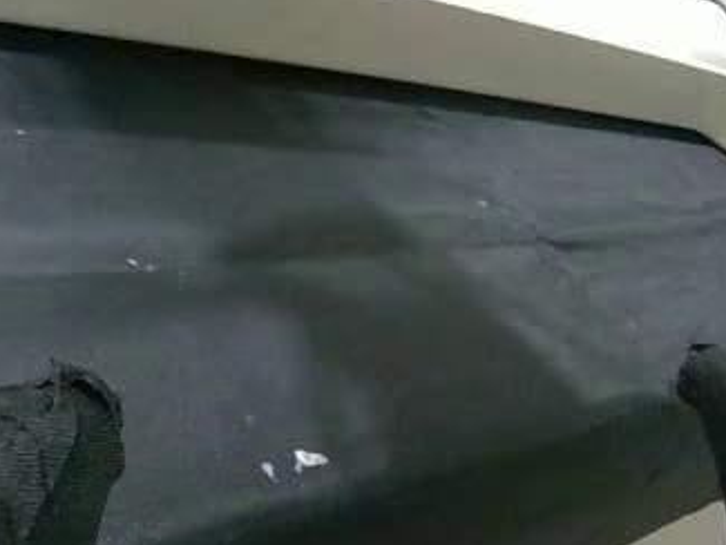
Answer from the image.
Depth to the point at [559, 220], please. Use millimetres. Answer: 354 mm from the camera.
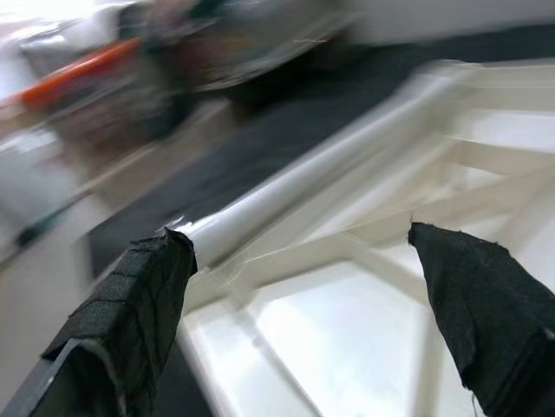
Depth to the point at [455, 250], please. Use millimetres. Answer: 82 mm from the camera.
